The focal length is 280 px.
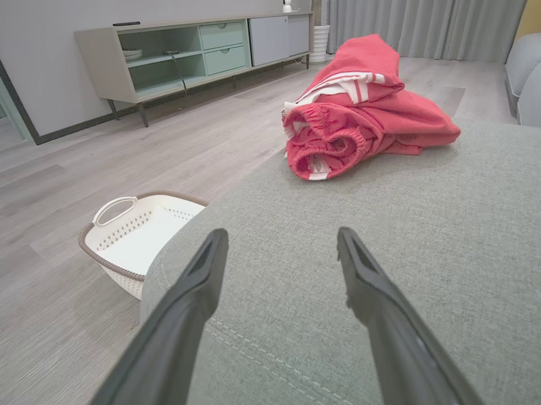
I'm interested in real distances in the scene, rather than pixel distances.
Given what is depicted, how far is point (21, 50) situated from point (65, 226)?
1106mm

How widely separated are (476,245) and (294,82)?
2.400 m

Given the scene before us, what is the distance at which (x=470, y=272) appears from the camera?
0.575 ft

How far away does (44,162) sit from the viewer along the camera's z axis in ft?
4.375

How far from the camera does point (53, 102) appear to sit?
1.532 m

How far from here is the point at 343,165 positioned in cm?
27.5

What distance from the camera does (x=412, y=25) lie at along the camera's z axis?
3.034m

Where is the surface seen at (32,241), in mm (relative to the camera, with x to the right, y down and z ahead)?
(-724, 119, 838)

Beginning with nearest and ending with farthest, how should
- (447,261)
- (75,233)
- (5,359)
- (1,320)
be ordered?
(447,261)
(5,359)
(1,320)
(75,233)

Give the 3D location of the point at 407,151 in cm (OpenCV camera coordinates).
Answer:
(15.4, -5.8, 30.7)

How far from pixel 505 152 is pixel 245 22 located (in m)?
2.138

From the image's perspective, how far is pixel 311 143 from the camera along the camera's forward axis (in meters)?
0.289

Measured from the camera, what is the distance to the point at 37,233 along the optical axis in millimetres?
870

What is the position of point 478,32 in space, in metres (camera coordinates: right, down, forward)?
(2.133, -1.760, 2.729)

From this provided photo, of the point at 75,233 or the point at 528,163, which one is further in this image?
the point at 75,233

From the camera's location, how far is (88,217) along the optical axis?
3.035 ft

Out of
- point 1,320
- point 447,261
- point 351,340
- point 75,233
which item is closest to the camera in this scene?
point 351,340

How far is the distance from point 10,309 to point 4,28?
1.401m

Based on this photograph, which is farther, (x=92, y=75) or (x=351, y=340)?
(x=92, y=75)

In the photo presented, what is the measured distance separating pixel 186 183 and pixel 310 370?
0.987 metres

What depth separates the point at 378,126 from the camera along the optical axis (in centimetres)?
28.2

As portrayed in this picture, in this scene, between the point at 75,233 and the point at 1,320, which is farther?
the point at 75,233

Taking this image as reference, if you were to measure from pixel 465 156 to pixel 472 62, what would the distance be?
11.246 ft
